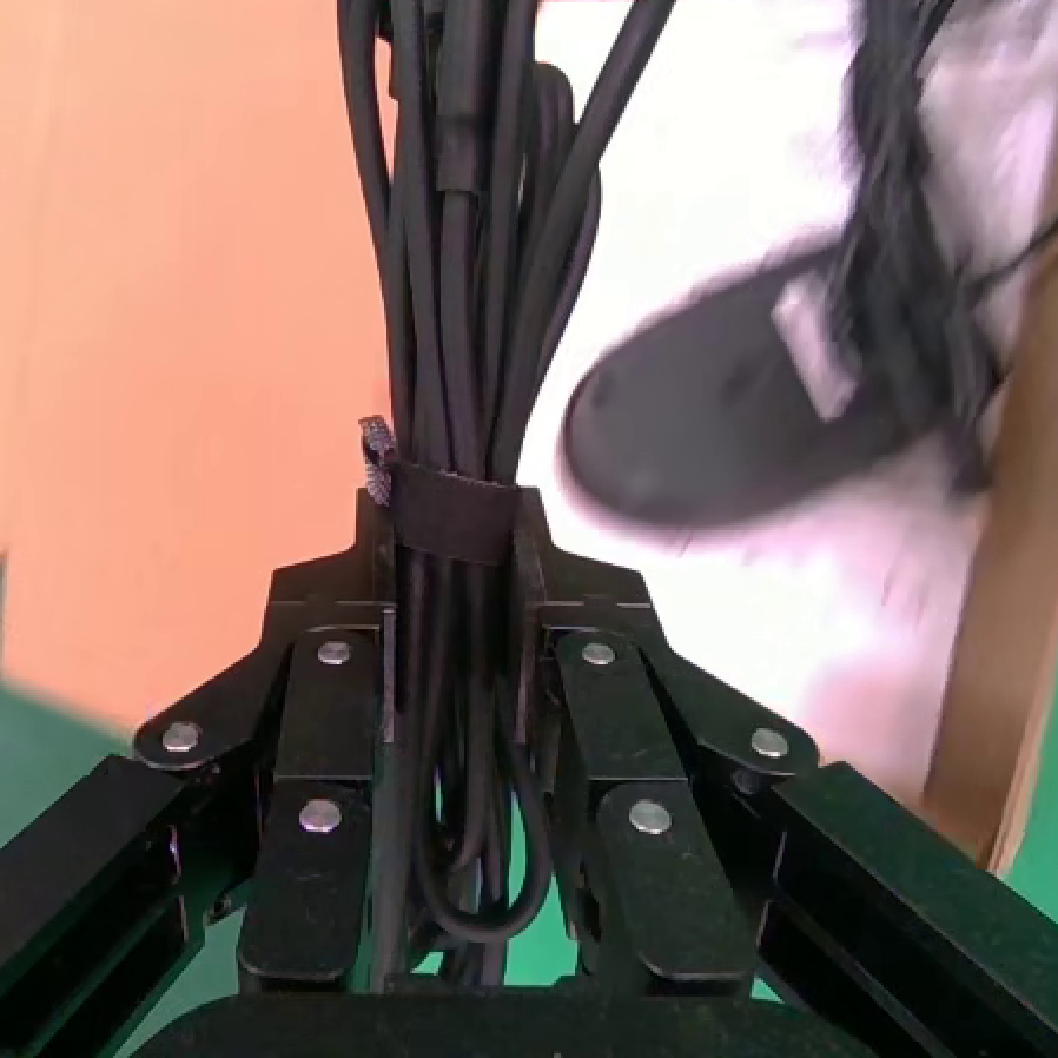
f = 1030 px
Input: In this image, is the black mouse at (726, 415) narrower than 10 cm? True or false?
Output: True.
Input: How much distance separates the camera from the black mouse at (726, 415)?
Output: Around 26.8 cm.
